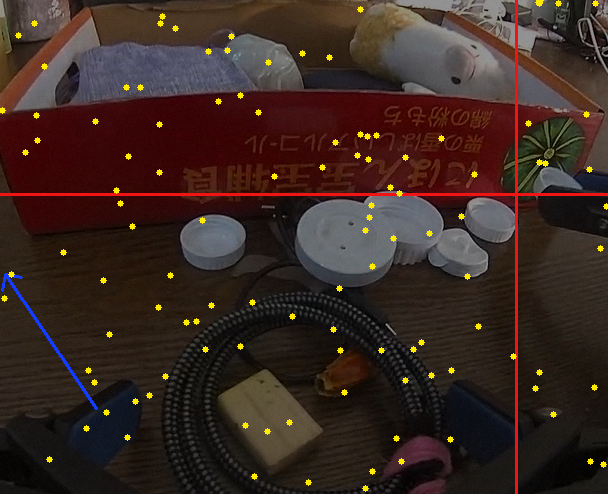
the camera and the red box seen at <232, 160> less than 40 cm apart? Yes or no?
yes
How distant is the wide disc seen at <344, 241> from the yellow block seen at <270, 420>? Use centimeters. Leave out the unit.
7.6
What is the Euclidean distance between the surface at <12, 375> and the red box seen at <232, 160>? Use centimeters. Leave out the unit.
13.3
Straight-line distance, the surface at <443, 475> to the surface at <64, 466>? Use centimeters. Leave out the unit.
10.5
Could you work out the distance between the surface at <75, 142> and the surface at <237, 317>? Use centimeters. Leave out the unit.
10.7
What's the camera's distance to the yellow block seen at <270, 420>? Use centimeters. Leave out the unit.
14.5
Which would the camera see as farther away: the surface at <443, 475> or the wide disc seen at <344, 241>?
wide disc seen at <344, 241>
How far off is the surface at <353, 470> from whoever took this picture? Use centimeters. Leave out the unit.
14.5
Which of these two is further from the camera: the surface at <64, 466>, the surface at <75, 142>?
surface at <75, 142>
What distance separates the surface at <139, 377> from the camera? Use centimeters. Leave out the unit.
16.5
